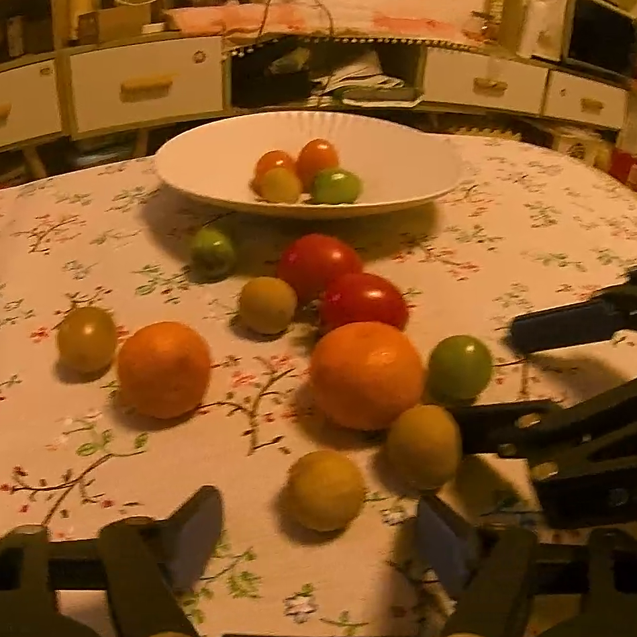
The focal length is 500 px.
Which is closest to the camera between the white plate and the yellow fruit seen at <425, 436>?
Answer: The yellow fruit is closest.
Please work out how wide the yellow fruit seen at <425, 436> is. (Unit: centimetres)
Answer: Somewhere near 2.8 cm.
